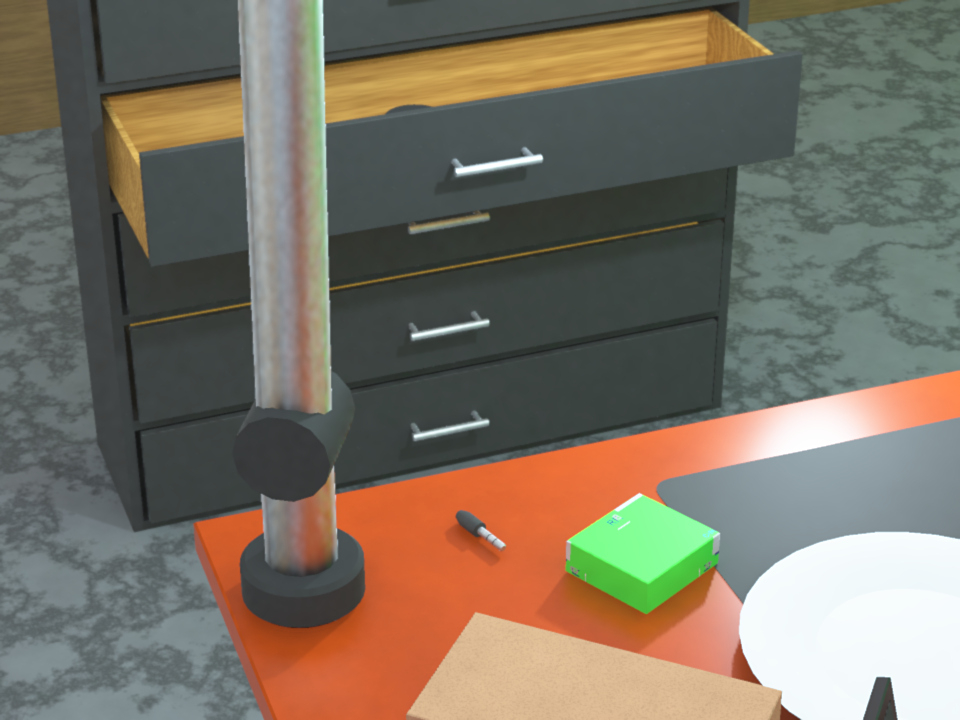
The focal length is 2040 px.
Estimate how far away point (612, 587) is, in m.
1.508
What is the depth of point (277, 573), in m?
1.480
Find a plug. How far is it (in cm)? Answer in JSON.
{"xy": [478, 528], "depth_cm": 157.4}
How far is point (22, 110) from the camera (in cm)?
398.5
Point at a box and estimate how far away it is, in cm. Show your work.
Position in the image: (642, 553)
Endpoints: (592, 525), (694, 579)
Apparent size = √((694 − 592)² + (579 − 525)²) = 115 px
Real size ≈ 8.7 cm
Distance = focal length × real size / apparent size = 2040 × 8.7 / 115 = 154.3 cm
